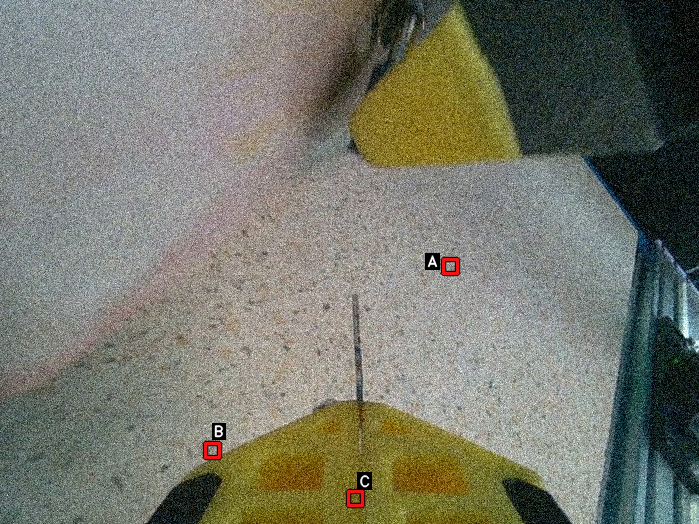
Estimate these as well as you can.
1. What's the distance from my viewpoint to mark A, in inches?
Around 11 inches
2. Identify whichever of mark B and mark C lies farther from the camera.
Mark B
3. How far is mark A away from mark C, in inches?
Around 9 inches
